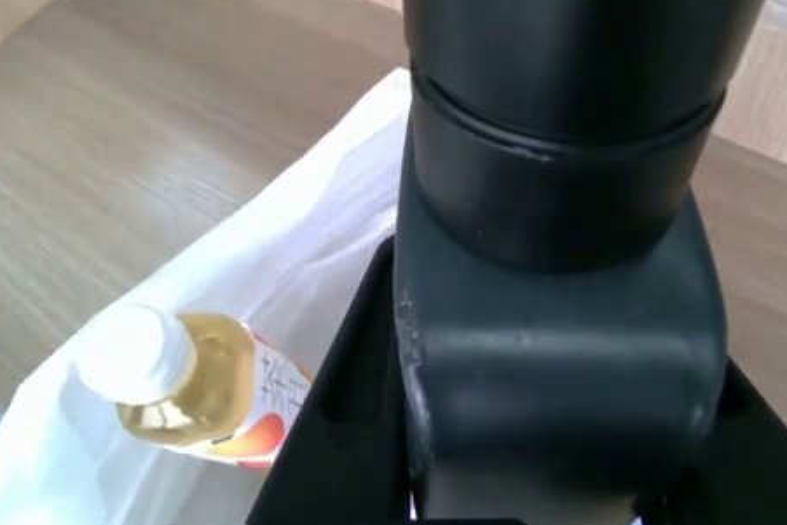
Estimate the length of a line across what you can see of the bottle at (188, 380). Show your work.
Real span ≈ 6.2 cm
Edges: (167, 445), (211, 315)
Span in pixels = sqrt((211 - 167)^2 + (445 - 315)^2) = 137 px
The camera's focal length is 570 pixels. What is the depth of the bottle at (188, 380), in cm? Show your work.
Distance = focal length * real span / span in pixels = 570 * 6.2 / 137 = 25.8 cm
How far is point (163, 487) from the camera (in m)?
0.365
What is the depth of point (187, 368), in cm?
25.2
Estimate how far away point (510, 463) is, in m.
0.073
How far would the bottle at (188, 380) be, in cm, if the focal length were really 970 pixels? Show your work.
Distance = focal length * real span / span in pixels = 970 * 6.2 / 137 = 43.9 cm
